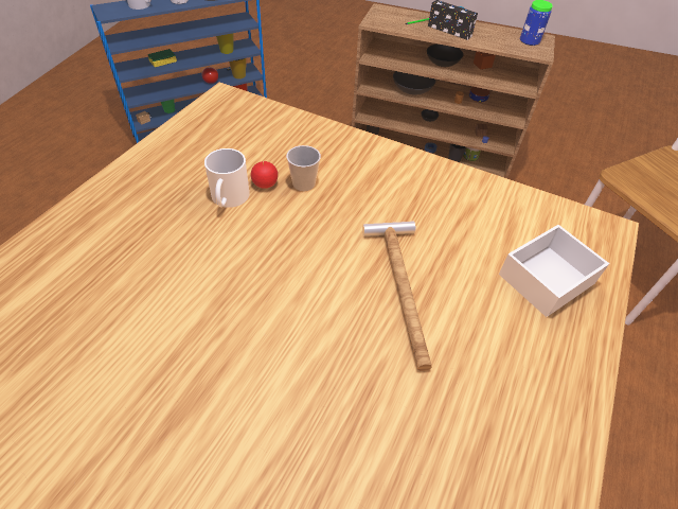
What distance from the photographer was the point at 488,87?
6.302 ft

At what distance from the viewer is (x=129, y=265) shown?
95.6 cm

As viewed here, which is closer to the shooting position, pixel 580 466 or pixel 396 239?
pixel 580 466

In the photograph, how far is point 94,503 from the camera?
2.230ft

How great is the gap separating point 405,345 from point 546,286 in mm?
281

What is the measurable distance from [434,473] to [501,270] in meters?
0.425

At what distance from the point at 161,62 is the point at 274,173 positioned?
1511mm

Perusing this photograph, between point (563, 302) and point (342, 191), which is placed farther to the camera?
point (342, 191)

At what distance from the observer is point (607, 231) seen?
1.076m

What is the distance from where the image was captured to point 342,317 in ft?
2.948

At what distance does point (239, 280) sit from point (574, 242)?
67.1cm

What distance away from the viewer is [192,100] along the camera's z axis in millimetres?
2543

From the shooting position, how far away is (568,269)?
3.262 ft

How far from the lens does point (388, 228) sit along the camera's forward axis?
3.343ft

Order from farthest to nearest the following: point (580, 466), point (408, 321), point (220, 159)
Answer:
1. point (220, 159)
2. point (408, 321)
3. point (580, 466)

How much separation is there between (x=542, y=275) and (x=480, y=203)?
0.228 m

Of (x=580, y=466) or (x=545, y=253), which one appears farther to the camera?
(x=545, y=253)

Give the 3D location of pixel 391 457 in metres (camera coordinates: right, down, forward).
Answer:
(0.080, 0.309, 0.738)

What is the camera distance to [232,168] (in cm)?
109.5

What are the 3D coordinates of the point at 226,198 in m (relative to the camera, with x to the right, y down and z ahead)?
(-0.246, -0.121, 1.055)

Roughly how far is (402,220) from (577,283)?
37.3cm

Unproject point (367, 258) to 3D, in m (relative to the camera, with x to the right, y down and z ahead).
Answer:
(0.058, 0.008, 0.995)

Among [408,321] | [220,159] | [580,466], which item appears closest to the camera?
[580,466]
